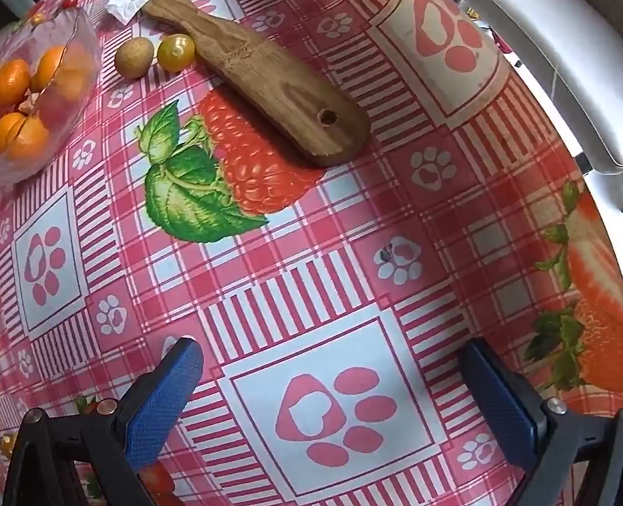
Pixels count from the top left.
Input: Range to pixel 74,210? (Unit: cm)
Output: 12.3 centimetres.
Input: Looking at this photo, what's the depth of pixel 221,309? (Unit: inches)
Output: 4.3 inches.
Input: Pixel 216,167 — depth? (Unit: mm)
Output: 122 millimetres.
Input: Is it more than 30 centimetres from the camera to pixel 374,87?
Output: No.
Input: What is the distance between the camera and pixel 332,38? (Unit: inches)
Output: 4.9 inches.
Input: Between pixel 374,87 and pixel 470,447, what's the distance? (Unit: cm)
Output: 15.7 centimetres.
